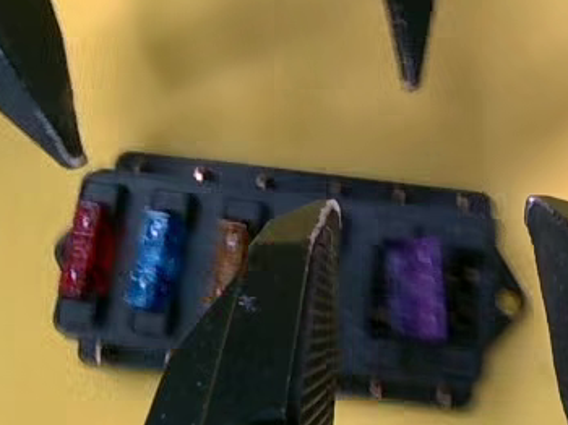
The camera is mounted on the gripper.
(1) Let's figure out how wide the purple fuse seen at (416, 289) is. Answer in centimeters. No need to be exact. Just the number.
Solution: 1
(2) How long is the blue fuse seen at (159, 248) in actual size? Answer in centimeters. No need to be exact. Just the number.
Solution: 2
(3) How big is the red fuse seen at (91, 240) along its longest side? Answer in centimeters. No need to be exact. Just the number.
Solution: 2
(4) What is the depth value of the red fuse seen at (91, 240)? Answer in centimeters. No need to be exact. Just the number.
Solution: 14
